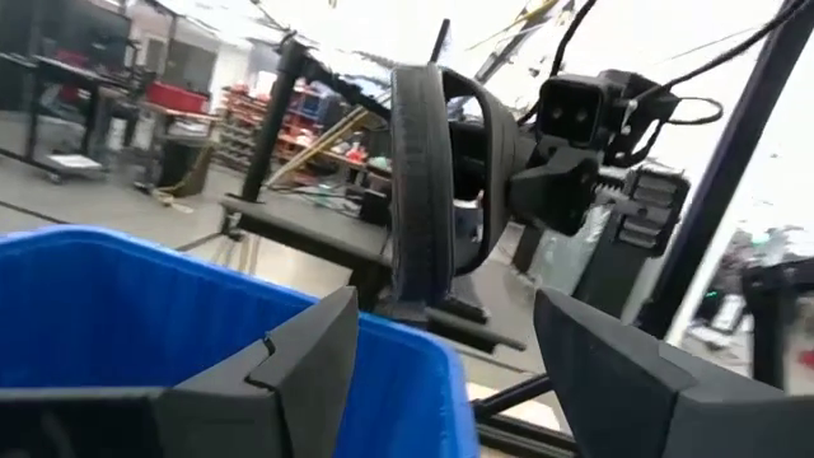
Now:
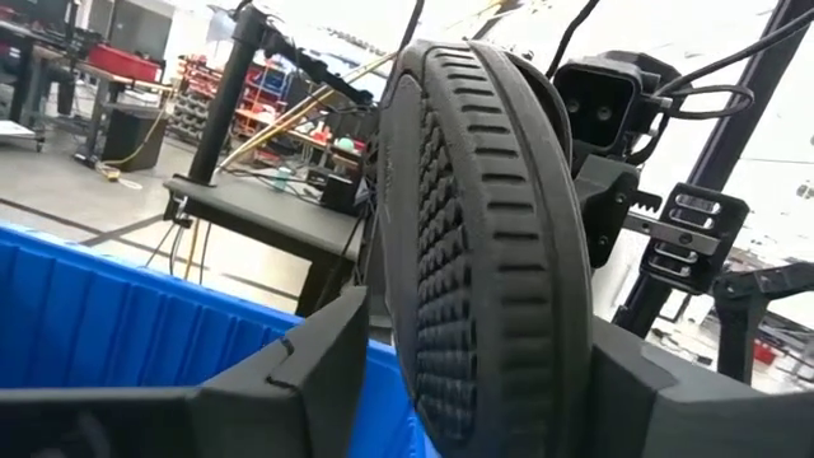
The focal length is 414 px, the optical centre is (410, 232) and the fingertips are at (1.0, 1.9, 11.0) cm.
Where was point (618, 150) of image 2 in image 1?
[596, 145]
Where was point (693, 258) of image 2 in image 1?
[657, 230]
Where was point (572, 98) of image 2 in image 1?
[557, 106]
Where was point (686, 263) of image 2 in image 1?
[653, 236]
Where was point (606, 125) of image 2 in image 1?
[583, 126]
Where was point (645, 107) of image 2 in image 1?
[614, 110]
